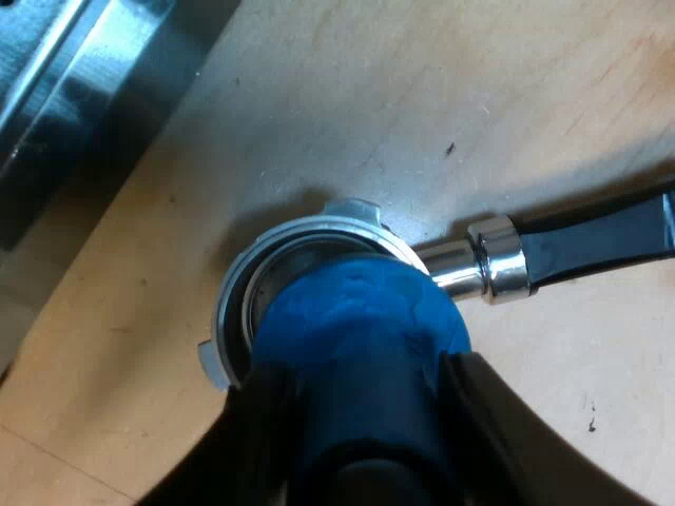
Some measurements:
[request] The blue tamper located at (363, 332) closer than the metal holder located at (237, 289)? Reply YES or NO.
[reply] YES
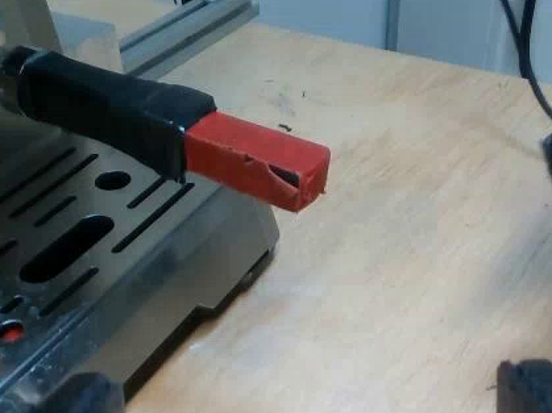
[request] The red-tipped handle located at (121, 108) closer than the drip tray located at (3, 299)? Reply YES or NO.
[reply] YES
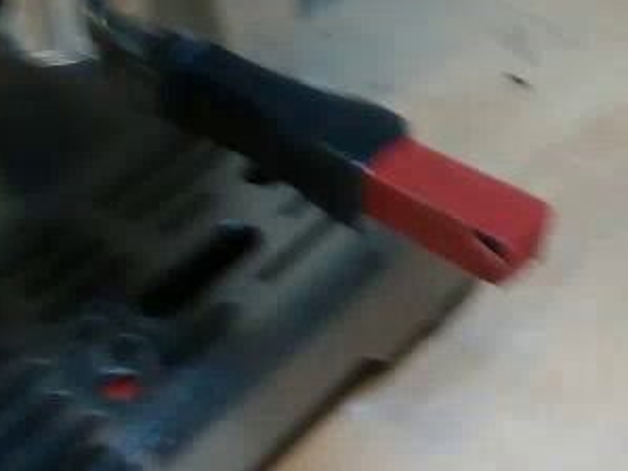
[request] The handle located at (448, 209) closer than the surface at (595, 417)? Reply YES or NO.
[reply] YES
